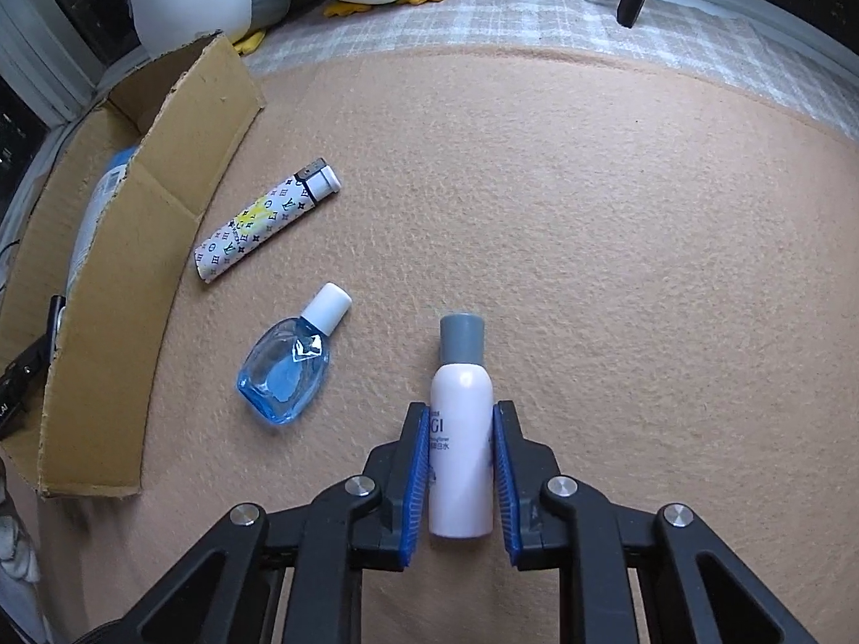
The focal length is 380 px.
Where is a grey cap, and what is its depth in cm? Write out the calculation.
Pixel: (463, 340)
Endpoints: (461, 362), (462, 312)
Span in the image = √((462 - 461)² + (362 - 312)²) = 50 px
Actual span ≈ 1.7 cm
Depth = focal length × actual span / span in the image = 380 × 1.7 / 50 = 12.9 cm
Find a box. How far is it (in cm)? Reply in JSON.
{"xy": [132, 282], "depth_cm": 12.5}
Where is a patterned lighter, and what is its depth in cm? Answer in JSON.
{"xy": [268, 224], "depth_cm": 15.4}
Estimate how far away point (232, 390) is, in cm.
14.1
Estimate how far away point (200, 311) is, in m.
0.155
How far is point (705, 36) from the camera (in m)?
0.198
